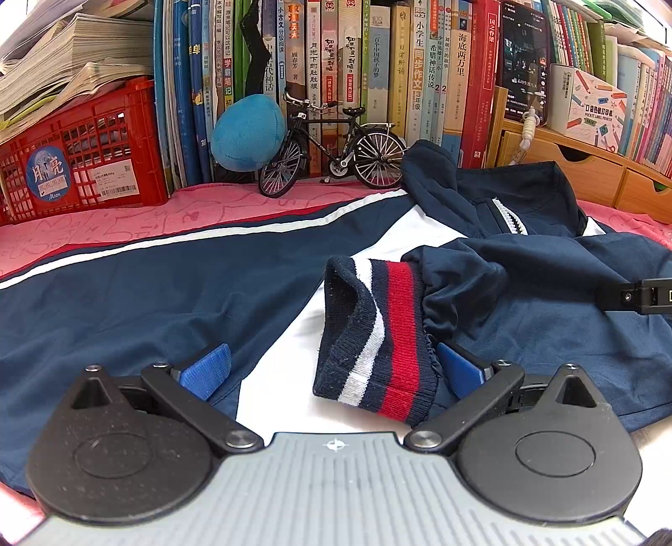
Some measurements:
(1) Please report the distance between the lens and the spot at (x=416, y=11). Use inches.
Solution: Estimated at 9.1 in.
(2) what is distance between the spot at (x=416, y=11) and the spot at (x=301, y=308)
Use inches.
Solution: My estimate is 12.3 in.
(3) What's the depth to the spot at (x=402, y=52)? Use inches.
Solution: Depth: 10.6 in.
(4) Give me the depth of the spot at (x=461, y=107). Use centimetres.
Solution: It's about 29.5 cm away.
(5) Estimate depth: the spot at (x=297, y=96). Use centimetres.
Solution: About 28.2 cm.
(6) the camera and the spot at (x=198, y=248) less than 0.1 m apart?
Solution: no
